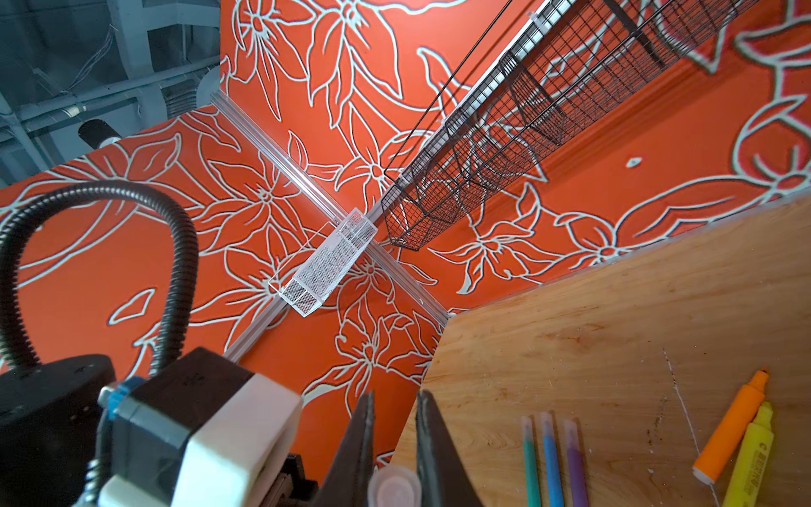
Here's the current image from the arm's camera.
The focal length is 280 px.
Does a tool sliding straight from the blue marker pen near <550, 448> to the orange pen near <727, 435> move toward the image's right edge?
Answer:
yes
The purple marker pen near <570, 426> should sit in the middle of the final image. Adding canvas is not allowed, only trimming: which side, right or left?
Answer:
left
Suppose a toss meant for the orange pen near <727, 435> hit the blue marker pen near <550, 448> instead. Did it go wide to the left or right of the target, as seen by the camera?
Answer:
left
